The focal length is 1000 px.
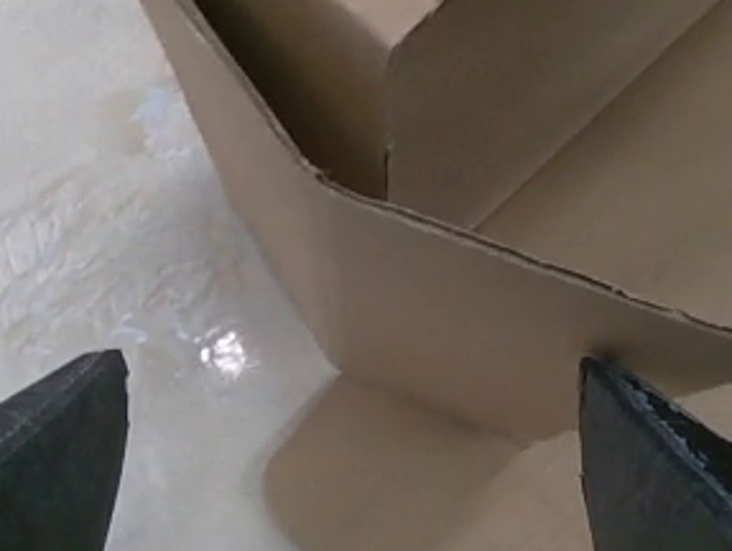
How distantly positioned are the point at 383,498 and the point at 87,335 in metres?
0.096

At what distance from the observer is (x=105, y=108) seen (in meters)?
0.301

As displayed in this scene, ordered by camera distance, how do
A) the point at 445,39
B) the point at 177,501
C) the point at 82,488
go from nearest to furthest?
the point at 82,488, the point at 177,501, the point at 445,39

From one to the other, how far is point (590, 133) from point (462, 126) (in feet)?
0.130

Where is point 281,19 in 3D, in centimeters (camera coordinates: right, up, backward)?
(-1.1, 3.5, -13.3)

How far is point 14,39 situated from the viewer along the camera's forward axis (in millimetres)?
302

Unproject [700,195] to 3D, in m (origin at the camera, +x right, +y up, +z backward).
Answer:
(0.101, 0.024, -0.295)

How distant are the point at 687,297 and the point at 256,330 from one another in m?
0.126

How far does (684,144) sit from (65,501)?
0.757ft

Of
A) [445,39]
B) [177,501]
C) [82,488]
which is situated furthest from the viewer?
[445,39]

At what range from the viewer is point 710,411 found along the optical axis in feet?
0.927

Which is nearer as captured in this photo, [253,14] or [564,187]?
[253,14]

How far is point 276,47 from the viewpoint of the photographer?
14.4 centimetres

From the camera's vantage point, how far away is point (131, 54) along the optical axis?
1.000 ft

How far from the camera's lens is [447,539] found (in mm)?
281

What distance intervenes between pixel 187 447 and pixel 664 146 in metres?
0.167

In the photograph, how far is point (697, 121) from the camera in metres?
0.300

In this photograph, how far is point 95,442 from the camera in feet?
0.445

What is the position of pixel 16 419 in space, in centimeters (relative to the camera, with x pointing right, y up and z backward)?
(-4.0, -1.6, -11.6)

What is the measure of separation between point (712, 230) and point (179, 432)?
0.166 meters

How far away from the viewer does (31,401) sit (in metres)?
0.124

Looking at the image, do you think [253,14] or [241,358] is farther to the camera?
[241,358]
